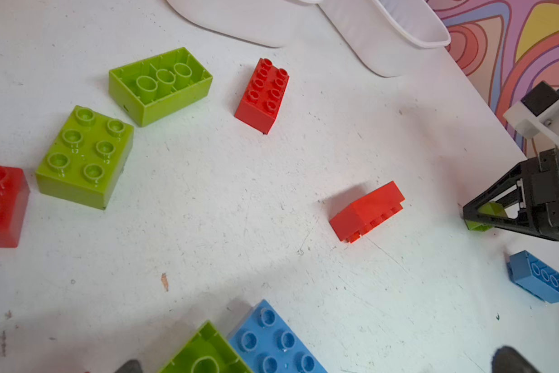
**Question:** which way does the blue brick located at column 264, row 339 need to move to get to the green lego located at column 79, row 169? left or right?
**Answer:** Left.

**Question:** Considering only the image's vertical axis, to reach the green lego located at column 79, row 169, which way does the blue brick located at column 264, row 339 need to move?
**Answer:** Up.

